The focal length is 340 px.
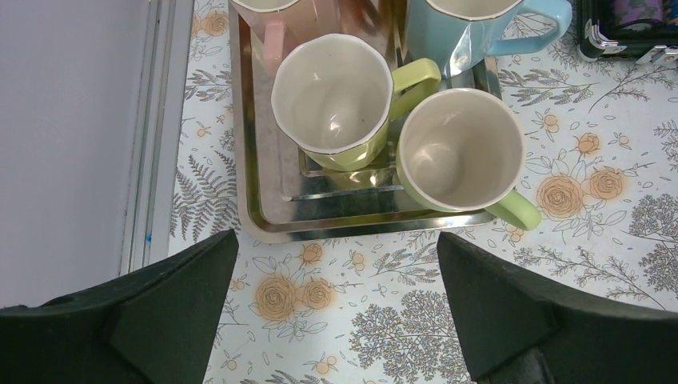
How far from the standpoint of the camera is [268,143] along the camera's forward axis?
0.35 metres

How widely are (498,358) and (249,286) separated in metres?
0.28

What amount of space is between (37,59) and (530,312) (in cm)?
41.8

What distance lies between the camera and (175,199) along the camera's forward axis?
1.179 ft

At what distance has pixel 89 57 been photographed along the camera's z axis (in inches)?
14.11

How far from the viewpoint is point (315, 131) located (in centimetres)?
32.7

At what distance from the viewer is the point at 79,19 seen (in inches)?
13.62

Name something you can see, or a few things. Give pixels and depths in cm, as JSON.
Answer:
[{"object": "light blue cup", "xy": [472, 24], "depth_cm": 22.7}, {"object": "pink cup", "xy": [281, 16], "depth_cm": 24.8}, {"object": "silver tray", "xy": [265, 228], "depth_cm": 33.4}, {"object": "yellow-green cup", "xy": [334, 99], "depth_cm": 32.6}, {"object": "pale green cup", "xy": [459, 147], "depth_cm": 31.2}]

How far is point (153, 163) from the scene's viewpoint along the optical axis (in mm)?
390

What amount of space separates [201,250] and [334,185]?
22.5cm

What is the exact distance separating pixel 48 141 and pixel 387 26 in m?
0.35

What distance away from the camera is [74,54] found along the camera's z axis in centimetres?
34.3

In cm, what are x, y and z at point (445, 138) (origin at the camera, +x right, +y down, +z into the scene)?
(9.4, -5.2, 30.7)

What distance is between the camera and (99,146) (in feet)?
1.24

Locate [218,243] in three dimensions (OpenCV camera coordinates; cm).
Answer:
(-4.5, 1.8, 12.8)

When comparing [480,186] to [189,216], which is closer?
[480,186]

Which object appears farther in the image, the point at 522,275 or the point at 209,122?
the point at 209,122

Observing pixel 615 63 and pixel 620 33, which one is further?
pixel 615 63
